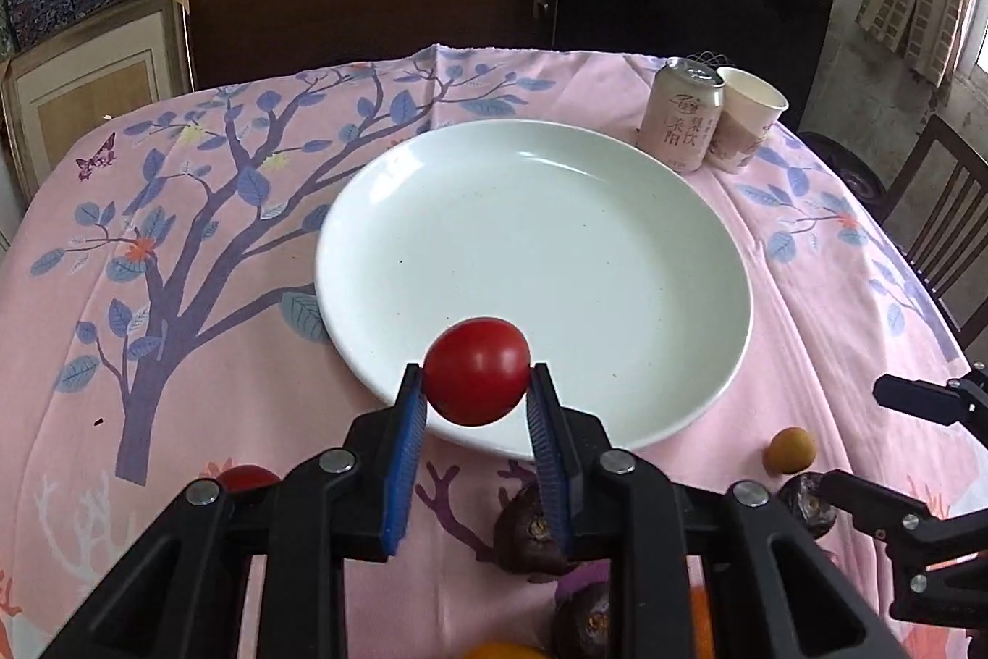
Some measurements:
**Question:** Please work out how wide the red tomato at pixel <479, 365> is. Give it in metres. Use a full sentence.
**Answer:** The estimated width of the red tomato at pixel <479, 365> is 0.027 metres.

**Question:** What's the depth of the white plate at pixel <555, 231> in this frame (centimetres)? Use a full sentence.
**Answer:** The distance from the camera to the white plate at pixel <555, 231> is 29.1 centimetres.

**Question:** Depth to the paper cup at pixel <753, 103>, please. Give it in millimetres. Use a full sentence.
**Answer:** The distance from the camera to the paper cup at pixel <753, 103> is 302 millimetres.

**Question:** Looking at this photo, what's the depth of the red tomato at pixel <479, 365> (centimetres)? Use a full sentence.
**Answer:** From the lens, the red tomato at pixel <479, 365> is about 10.8 centimetres away.

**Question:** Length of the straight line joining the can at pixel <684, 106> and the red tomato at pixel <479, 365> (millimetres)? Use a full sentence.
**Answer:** A straight line from the can at pixel <684, 106> to the red tomato at pixel <479, 365> would be 304 millimetres long.

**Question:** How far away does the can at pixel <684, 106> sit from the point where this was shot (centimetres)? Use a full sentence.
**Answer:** The can at pixel <684, 106> sits 31.2 centimetres from the camera.

